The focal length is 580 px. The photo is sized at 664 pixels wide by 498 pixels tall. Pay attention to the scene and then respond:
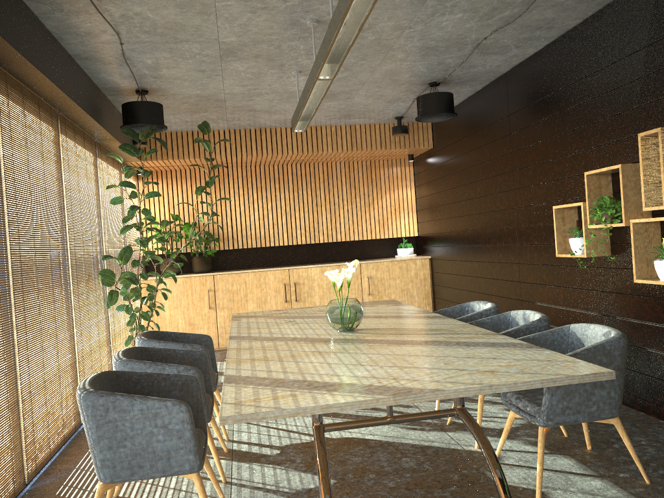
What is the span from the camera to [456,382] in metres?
2.68

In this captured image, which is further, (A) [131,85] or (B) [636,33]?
(A) [131,85]

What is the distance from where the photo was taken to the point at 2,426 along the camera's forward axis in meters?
3.82

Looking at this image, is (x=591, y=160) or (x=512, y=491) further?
(x=591, y=160)

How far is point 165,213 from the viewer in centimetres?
987

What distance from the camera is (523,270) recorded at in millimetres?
6730

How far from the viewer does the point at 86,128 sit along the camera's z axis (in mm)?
6333

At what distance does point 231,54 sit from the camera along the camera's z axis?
5515 mm

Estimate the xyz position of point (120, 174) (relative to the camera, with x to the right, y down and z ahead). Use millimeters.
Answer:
(-3079, -1080, 8363)

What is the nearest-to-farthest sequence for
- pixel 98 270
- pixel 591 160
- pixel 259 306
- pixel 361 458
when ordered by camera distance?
pixel 361 458 < pixel 591 160 < pixel 98 270 < pixel 259 306

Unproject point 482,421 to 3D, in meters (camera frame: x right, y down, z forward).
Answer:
(1.29, 1.48, 4.94)

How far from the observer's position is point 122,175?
8.50 meters

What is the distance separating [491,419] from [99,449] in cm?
326

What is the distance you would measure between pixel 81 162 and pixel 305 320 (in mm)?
3113

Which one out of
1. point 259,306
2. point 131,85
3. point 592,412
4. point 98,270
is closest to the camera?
point 592,412

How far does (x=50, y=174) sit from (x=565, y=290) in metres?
5.10

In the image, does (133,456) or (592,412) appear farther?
(592,412)

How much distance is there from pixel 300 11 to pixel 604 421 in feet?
12.3

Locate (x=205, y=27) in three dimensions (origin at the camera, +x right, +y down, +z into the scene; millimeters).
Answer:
(-1057, -1856, 4821)

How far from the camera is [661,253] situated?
4.29m

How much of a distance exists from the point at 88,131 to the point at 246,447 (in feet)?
13.2

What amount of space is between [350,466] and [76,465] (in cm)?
220

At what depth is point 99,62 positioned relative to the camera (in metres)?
5.49
